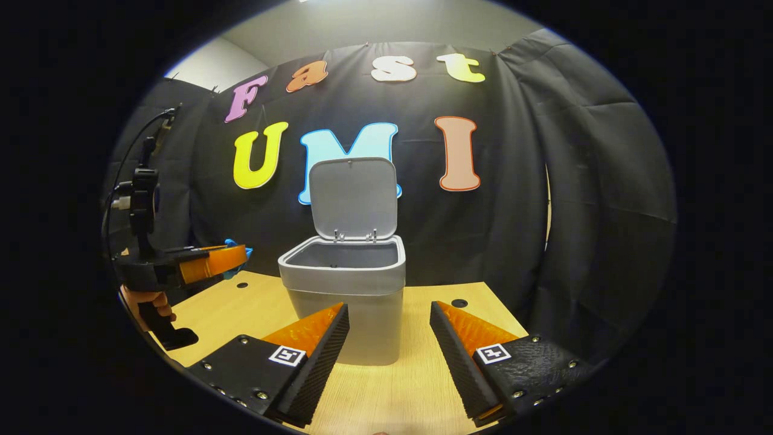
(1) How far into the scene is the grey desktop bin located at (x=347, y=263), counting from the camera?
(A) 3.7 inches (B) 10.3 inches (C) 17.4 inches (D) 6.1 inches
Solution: C
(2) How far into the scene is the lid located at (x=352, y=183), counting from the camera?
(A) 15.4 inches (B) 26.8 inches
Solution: A
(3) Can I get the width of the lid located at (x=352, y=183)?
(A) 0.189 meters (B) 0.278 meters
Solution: A
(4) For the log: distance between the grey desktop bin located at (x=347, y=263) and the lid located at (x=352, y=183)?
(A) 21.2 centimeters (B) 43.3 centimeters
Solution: A
